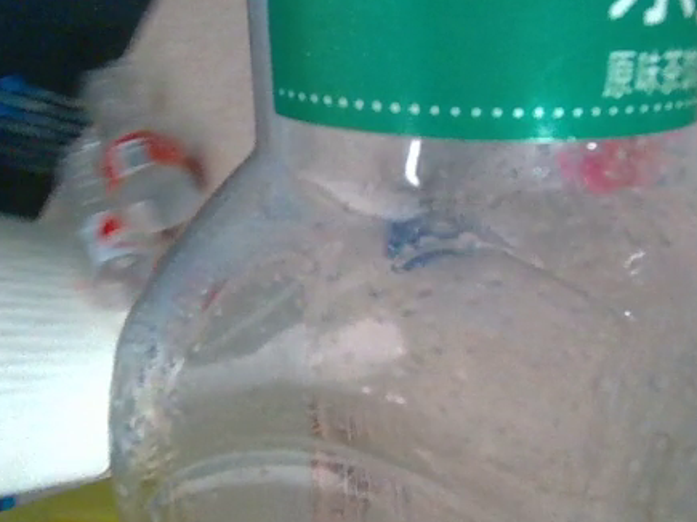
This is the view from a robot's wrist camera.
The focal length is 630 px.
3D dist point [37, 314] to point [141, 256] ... 89 mm
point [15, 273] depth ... 488 mm
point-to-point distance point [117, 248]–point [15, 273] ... 83 mm
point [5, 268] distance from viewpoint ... 486 mm
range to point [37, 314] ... 484 mm
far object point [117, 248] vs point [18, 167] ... point [18, 167]
